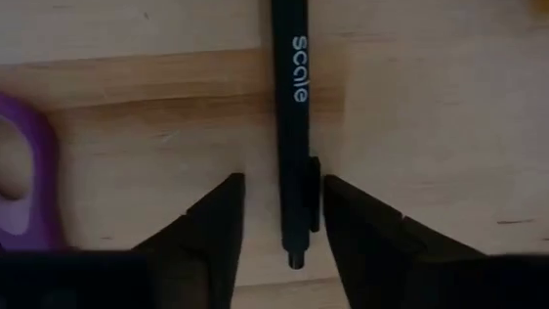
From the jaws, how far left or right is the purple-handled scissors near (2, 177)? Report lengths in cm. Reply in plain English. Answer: Relative to the jaws, the side-to-side position of the purple-handled scissors near (2, 177) is 8.9 centimeters left.
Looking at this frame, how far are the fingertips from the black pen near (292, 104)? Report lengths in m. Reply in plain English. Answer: The black pen near (292, 104) is located 0.035 meters from the end effector's fingertips.
